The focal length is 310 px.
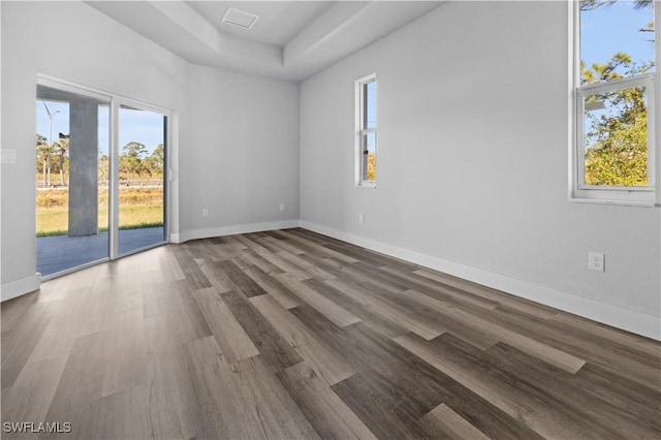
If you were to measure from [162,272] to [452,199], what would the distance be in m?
3.07

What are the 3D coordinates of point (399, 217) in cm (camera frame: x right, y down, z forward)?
(83, -3, 378)

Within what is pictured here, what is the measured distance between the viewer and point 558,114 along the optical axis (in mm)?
2307

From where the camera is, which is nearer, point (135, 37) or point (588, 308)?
point (588, 308)

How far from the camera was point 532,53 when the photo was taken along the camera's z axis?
243 cm

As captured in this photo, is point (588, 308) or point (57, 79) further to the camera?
point (57, 79)

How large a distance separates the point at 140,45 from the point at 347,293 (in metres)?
3.89

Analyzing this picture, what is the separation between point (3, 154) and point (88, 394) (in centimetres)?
229

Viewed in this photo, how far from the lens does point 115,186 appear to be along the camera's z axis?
3.69 m

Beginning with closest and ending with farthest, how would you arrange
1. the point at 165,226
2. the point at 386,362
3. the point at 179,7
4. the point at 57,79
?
the point at 386,362, the point at 57,79, the point at 179,7, the point at 165,226

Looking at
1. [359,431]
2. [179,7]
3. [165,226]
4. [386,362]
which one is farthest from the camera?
[165,226]

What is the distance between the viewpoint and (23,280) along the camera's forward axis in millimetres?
2609

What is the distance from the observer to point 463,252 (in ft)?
10.0

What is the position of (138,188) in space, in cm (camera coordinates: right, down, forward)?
(-253, -42, 411)

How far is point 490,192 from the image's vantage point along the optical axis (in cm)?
281

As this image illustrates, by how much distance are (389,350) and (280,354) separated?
0.62 metres

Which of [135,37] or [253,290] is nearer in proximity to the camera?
[253,290]

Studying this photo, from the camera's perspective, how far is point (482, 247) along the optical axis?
2.88 m

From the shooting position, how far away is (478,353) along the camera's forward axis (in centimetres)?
174

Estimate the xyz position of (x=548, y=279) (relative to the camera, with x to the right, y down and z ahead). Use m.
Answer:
(1.69, 0.46, 2.41)

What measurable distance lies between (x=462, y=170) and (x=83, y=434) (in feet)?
10.4

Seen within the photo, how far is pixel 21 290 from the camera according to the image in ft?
8.46

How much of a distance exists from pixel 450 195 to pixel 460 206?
5.9 inches
